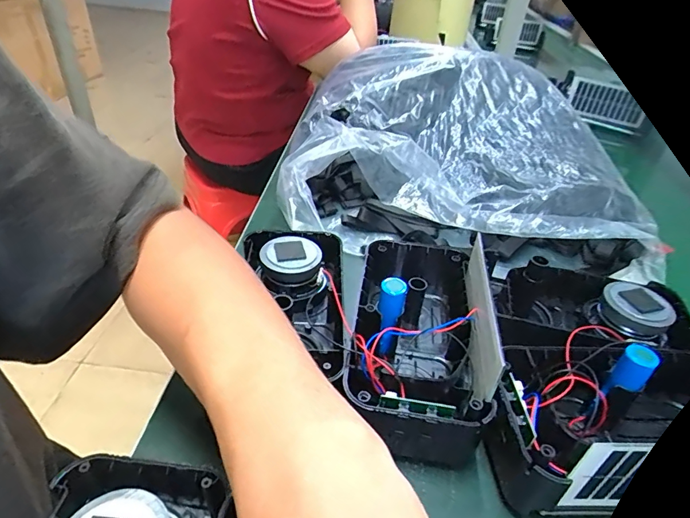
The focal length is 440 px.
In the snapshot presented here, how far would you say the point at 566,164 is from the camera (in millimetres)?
528

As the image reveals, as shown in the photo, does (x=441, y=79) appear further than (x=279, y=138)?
No

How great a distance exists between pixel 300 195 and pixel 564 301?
299 millimetres

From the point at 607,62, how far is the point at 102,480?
149.4 cm

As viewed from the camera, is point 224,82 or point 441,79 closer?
point 441,79

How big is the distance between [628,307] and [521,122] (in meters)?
0.359

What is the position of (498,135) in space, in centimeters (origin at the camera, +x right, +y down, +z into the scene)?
(21.7, -17.5, 61.8)

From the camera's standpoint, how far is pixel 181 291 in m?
0.222

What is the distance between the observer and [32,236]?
21.8cm

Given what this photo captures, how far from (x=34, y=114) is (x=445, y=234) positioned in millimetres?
410

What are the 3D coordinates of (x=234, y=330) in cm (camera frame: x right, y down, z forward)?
(-5.1, 3.3, 20.1)

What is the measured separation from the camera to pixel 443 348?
0.363m

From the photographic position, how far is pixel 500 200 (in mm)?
498

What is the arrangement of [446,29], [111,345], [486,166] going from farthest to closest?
[111,345] > [446,29] > [486,166]

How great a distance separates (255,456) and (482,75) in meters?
0.659

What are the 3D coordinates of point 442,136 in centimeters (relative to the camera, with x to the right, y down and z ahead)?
(14.3, -18.1, 64.1)

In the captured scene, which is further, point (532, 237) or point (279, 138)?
point (279, 138)

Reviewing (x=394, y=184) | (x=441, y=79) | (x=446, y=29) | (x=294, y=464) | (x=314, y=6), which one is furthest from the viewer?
(x=446, y=29)

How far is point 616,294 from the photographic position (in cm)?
36.8

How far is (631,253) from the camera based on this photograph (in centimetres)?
47.0

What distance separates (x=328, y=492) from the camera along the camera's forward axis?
0.449 feet

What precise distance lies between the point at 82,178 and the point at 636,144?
102.0cm

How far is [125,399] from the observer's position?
1193 mm
